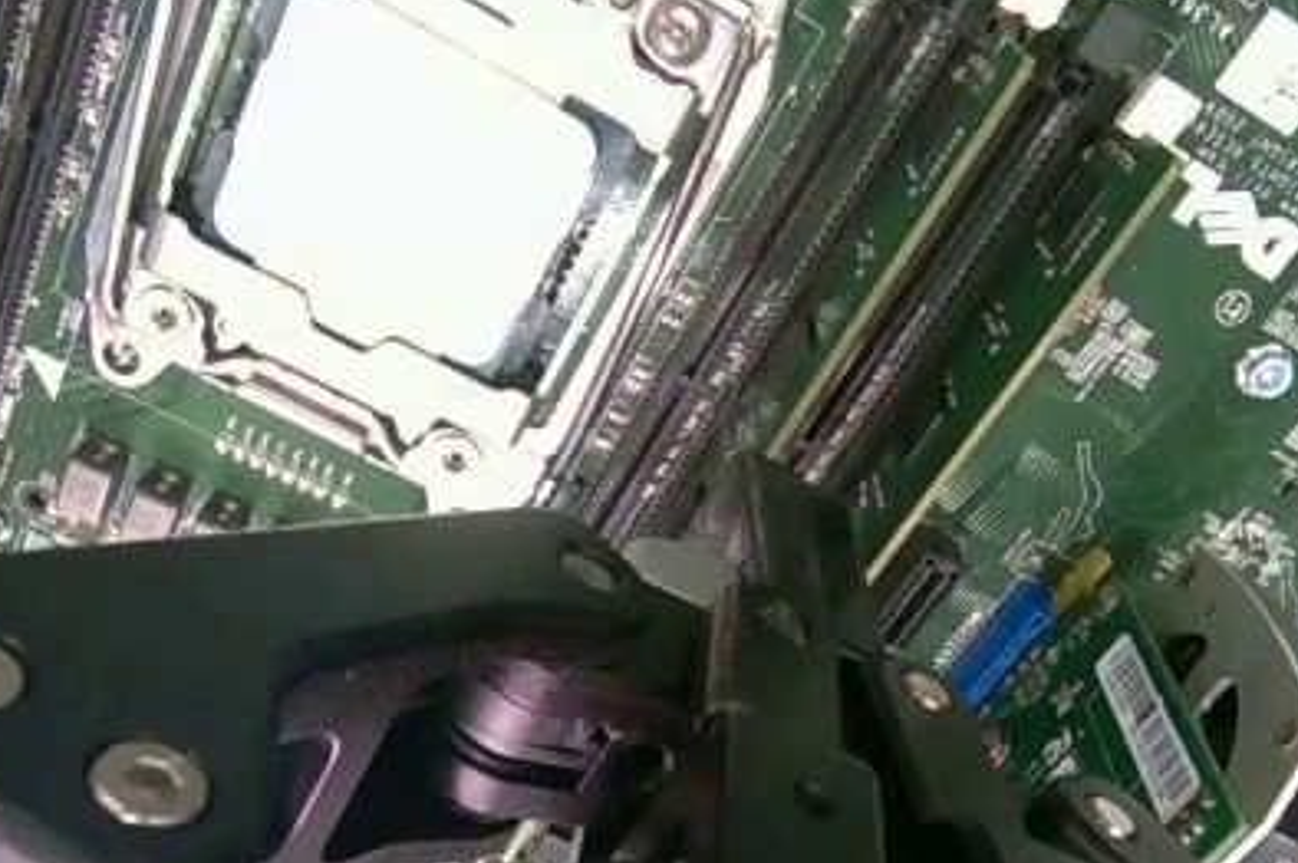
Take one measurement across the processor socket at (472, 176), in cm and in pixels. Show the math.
Physical size: about 7.4 cm
Opposite edges: (150, 92), (685, 233)
Size in pixels = sqrt((685 - 150)^2 + (233 - 92)^2) = 553 px
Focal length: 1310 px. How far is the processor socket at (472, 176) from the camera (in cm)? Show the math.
Depth = focal length * physical size / size in pixels = 1310 * 7.4 / 553 = 17.5 cm
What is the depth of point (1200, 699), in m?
0.17
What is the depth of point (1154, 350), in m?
0.19
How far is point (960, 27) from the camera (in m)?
0.16
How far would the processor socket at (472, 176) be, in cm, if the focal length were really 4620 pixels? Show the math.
Depth = focal length * physical size / size in pixels = 4620 * 7.4 / 553 = 61.8 cm
